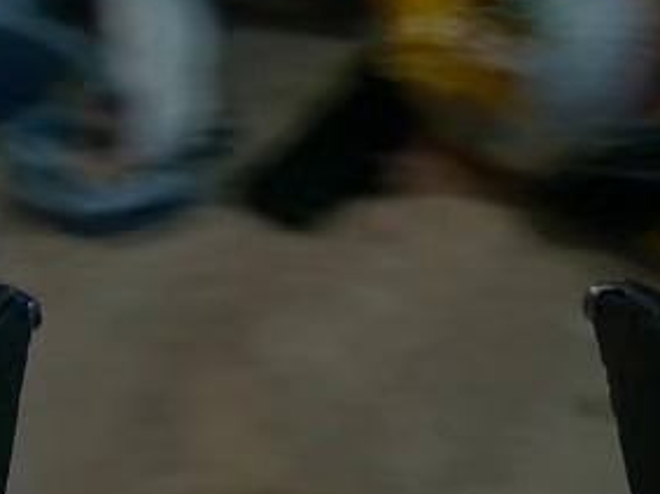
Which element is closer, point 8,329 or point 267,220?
point 8,329

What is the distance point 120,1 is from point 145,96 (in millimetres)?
50

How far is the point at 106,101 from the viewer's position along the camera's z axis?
30.6cm

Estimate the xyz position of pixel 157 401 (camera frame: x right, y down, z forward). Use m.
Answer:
(-0.044, 0.039, 0.243)

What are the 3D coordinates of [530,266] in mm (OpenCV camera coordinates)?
(57, 5, 282)

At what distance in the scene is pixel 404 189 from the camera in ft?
1.007

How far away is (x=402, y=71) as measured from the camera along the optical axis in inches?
12.82

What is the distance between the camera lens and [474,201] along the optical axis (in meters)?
0.303

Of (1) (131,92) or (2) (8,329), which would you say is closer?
(2) (8,329)

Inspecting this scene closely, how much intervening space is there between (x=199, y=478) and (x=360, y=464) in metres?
0.038

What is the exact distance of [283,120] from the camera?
13.07 inches

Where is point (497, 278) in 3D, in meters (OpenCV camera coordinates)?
(0.047, 0.009, 0.278)

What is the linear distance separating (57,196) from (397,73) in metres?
0.123

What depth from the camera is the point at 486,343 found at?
26.0cm

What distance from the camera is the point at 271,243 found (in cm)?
28.7

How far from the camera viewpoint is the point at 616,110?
0.972 ft

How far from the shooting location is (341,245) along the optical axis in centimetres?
28.7

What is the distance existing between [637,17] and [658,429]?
221mm

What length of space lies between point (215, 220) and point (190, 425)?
7.6cm

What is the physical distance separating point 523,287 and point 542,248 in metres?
0.018
